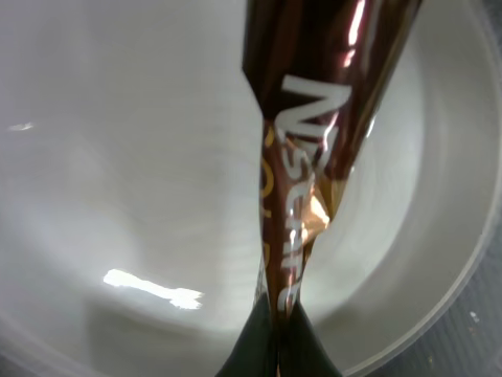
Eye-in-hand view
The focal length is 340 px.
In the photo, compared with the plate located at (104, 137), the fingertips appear lower.
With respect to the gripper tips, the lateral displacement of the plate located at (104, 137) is 6 cm left.
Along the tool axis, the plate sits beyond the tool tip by 4 cm.
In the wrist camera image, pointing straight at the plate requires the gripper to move up.
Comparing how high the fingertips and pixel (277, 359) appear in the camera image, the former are higher.
